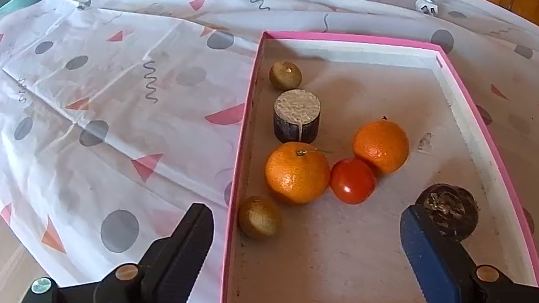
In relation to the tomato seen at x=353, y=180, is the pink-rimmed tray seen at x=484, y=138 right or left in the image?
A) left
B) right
B
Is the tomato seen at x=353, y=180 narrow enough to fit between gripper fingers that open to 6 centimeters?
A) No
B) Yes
B
